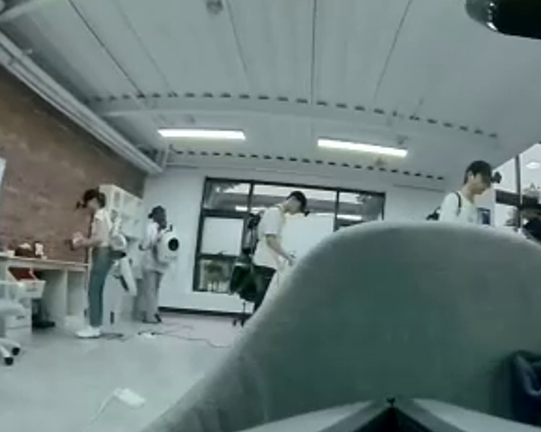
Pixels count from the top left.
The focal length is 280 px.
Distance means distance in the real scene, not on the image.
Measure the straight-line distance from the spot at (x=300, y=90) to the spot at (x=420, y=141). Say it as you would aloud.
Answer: six feet
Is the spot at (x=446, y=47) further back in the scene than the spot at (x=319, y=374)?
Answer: yes
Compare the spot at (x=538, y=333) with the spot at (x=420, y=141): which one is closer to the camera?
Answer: the spot at (x=538, y=333)
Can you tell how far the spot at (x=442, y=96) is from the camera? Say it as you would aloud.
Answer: nine feet
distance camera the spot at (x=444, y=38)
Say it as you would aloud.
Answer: seven feet
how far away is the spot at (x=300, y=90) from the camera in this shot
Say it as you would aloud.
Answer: eleven feet
